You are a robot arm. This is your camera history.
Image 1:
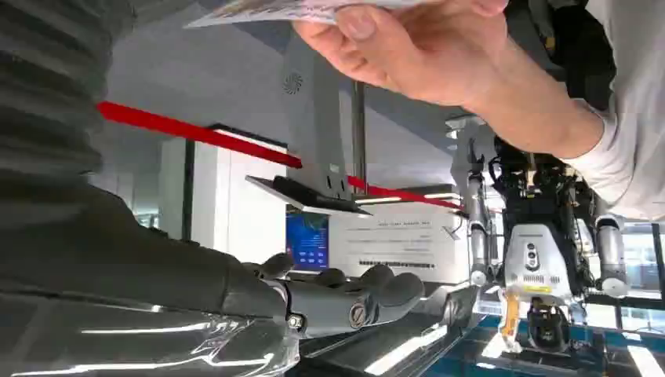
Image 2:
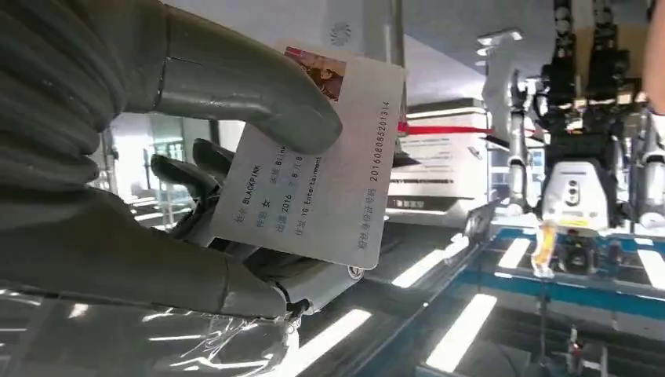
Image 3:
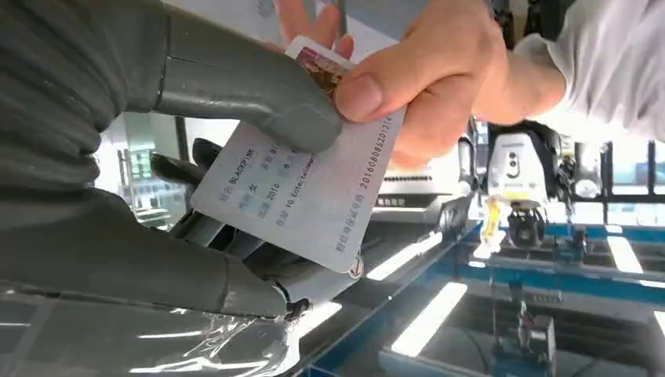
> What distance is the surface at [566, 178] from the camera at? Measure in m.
1.8 m
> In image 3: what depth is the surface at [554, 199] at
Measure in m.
1.9 m
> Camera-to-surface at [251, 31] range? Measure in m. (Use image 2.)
2.7 m
